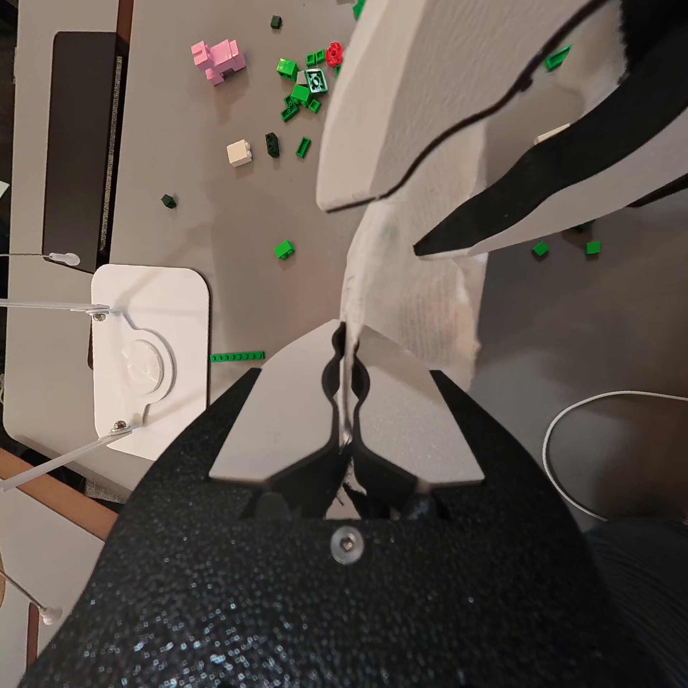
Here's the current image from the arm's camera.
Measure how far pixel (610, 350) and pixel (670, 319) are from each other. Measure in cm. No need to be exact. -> 4 centimetres
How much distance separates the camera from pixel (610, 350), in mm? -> 212 millimetres
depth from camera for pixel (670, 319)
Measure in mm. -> 200 millimetres
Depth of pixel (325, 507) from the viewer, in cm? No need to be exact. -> 28 centimetres
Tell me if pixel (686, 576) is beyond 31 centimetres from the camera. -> No
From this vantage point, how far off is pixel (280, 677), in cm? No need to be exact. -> 4 centimetres
